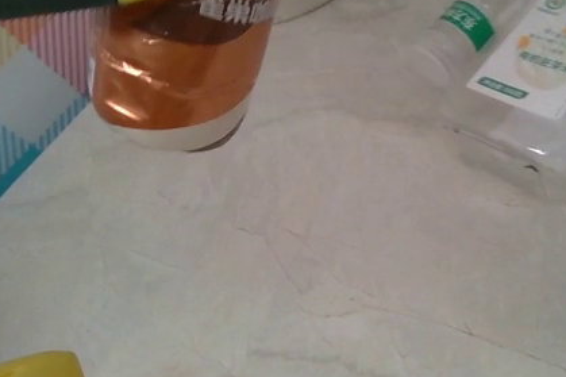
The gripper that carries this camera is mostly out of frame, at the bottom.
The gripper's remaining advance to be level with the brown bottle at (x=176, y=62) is 99 millimetres.
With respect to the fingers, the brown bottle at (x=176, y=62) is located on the left.
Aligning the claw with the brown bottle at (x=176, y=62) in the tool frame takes 54 millimetres left and 30 millimetres up.
